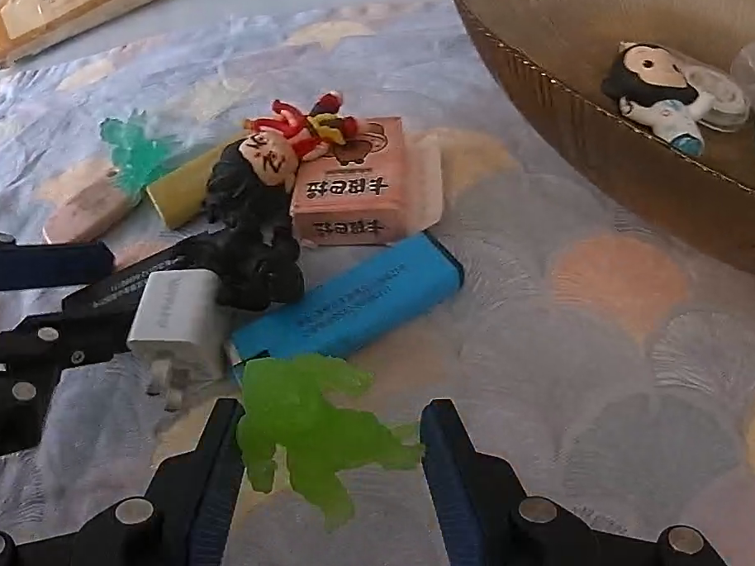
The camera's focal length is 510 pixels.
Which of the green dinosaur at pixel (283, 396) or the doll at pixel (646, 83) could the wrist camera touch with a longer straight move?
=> the doll
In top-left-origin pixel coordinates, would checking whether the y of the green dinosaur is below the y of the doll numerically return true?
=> no
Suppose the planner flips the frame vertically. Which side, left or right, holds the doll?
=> right
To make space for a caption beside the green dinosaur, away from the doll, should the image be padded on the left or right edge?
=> left
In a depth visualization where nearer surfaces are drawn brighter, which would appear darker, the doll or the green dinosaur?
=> the doll
